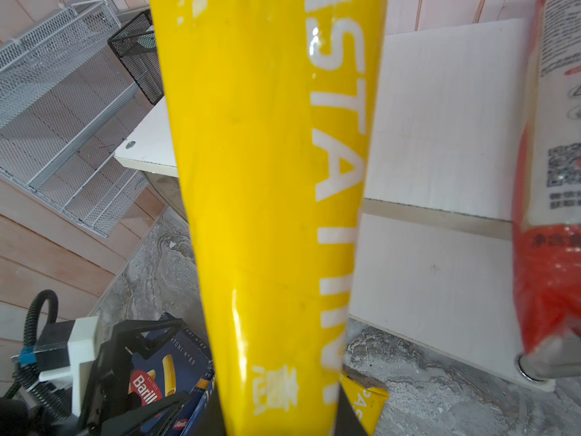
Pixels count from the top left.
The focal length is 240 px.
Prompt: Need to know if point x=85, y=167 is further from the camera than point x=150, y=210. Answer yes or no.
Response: No

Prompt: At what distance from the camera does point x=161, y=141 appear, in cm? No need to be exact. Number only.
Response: 25

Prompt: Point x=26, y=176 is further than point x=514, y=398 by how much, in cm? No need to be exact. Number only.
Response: 10

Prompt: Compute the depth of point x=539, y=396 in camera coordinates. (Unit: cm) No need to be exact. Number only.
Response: 36

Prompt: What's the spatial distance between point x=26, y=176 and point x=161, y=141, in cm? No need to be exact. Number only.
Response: 46

